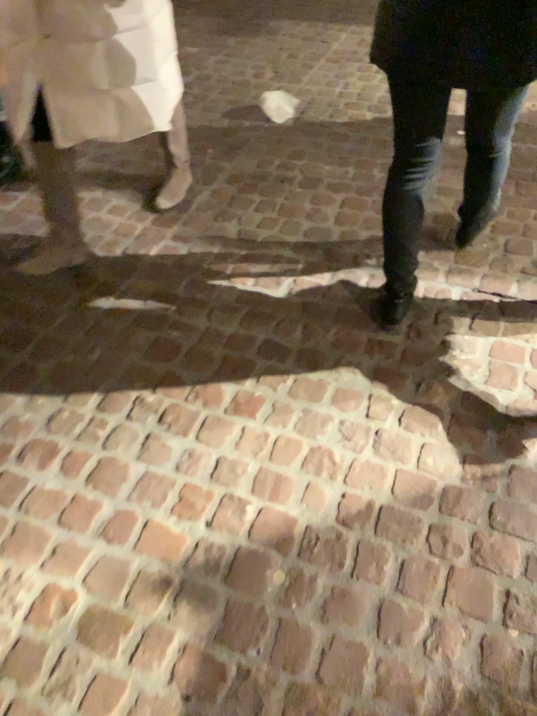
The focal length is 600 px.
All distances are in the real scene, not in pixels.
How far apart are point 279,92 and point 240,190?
38.2 inches

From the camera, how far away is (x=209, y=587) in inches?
50.9

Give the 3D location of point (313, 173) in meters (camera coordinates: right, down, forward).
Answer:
(0.19, -0.74, 2.53)

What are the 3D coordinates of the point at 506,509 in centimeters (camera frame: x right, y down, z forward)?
(55, 36, 138)

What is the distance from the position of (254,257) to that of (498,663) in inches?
56.5

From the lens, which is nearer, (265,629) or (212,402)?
(265,629)

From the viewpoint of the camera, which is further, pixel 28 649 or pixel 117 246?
pixel 117 246

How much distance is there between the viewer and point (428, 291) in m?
1.95

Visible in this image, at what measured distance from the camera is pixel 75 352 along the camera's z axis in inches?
72.2

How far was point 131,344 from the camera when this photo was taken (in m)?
1.84

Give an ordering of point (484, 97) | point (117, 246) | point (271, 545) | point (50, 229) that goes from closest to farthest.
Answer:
point (271, 545) → point (484, 97) → point (50, 229) → point (117, 246)

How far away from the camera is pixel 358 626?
4.01 ft

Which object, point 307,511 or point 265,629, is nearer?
point 265,629

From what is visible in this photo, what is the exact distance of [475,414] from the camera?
159cm

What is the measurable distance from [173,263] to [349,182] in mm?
839

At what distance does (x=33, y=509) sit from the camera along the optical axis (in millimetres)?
1460

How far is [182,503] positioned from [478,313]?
1.07 meters

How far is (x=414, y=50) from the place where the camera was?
4.31ft

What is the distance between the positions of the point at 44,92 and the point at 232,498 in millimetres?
1248

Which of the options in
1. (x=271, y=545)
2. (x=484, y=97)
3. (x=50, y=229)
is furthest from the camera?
(x=50, y=229)

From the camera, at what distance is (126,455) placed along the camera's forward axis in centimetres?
155

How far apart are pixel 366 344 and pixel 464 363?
28 centimetres

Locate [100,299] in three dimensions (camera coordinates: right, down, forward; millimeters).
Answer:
(-555, -171, 2002)
